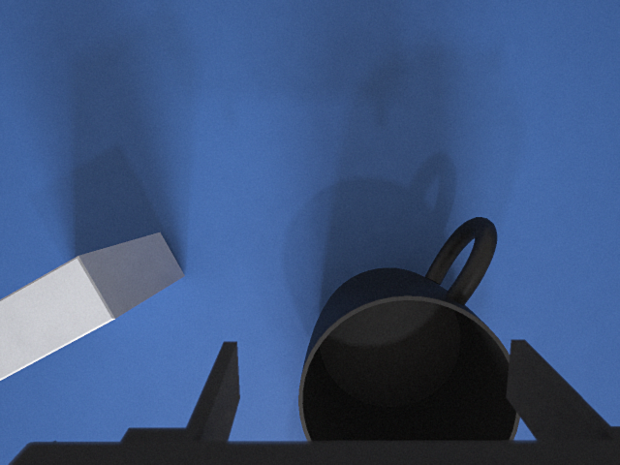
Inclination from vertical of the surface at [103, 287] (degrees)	1°
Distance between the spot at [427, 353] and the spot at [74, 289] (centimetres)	20 cm
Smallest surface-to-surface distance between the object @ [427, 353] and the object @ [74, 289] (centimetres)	9 cm
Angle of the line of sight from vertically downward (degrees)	7°
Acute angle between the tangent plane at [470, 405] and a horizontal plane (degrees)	87°
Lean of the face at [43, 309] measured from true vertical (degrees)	90°
